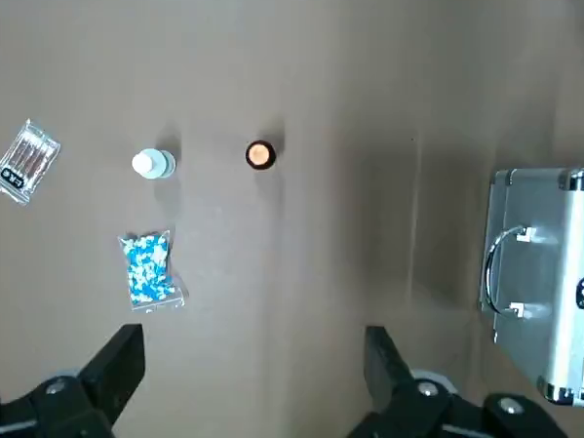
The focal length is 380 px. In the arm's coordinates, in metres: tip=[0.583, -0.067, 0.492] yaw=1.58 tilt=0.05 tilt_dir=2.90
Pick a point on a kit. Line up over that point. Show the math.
Kit: at (537, 300)
Going straight down, the gripper lands at: (273, 215)
Error right in the picture ≈ 0.312 m
Error up in the picture ≈ -0.080 m
Picture right, in the arm's axes = (cos(yaw), sin(yaw)) = (cos(1.58), sin(1.58)) = (-0.009, 1.000)
Picture up, in the arm's axes = (-sin(yaw), cos(yaw)) = (-1.000, -0.009)
Move = error right × picture right + error up × picture up = 0.312 × (-0.009, 1.000) + (-0.080) × (-1.000, -0.009) = (0.077, 0.313) m
Target = tip + move = (0.583, -0.067) + (0.077, 0.313) = (0.660, 0.246) m
Length of the move = √(0.077² + 0.313²) = 0.322 m
Already lined up (within 0.02 m)? 0.322 ≥ 0.02, so no
